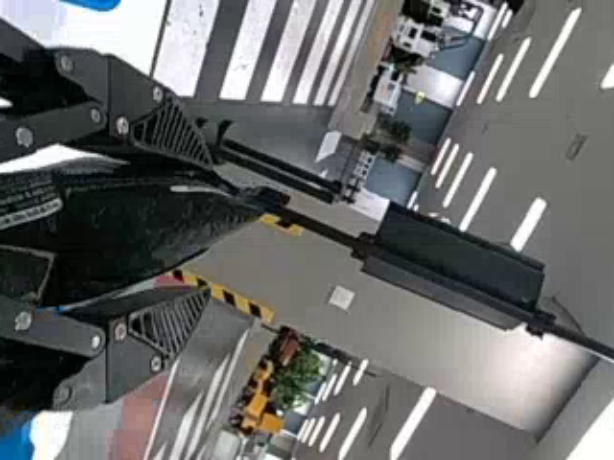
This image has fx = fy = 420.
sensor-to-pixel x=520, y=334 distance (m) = 2.29
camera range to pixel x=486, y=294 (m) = 1.58
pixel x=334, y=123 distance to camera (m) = 6.34
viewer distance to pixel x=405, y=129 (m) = 11.42
